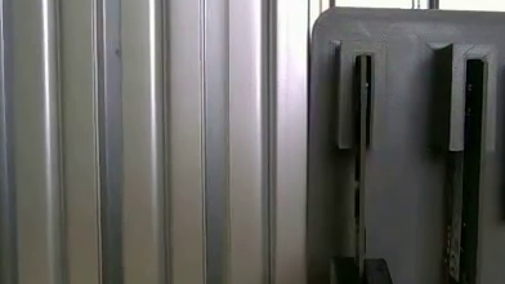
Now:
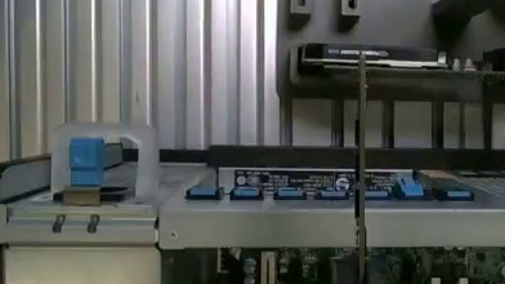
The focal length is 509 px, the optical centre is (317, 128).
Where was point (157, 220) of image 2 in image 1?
out of view
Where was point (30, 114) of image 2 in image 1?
out of view
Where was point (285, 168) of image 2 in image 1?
out of view
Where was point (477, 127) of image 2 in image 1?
out of view
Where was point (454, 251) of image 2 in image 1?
out of view
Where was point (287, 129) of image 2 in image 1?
out of view
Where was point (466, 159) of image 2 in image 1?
out of view
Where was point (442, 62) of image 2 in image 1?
out of view
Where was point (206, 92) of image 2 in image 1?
out of view
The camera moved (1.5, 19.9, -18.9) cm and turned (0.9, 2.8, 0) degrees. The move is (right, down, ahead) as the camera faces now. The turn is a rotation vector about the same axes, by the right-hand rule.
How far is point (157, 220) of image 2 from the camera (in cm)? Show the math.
In image 1: out of view, so can't triangulate
Estimated depth ≈ 21.9 cm
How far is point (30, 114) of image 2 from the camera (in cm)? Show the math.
In image 1: out of view, so can't triangulate
Estimated depth ≈ 36.9 cm
